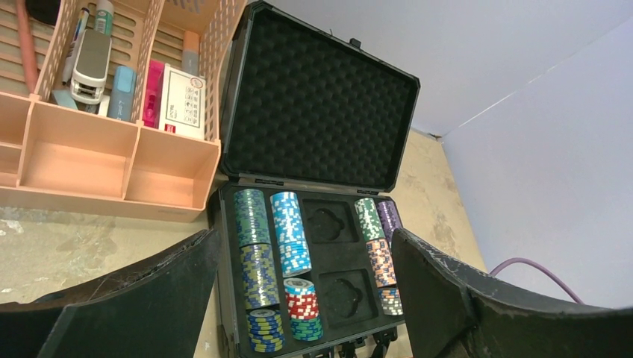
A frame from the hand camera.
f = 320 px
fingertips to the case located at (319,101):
353 millimetres
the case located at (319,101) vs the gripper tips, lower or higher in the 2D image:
higher
